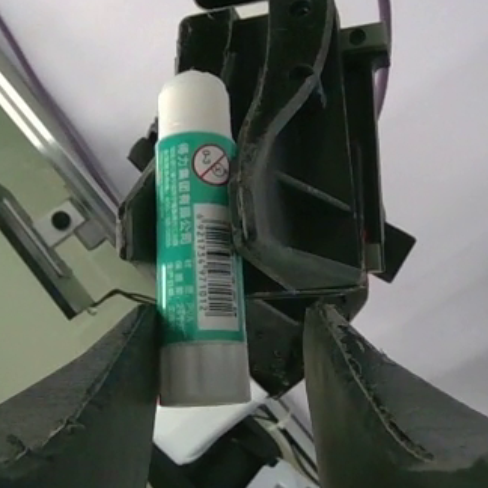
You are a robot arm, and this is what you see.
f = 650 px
* **the green printed label overall length:** 4.7 cm.
* **the green printed label real width:** 1.6 cm.
* **depth reading for the green printed label:** 13.9 cm.
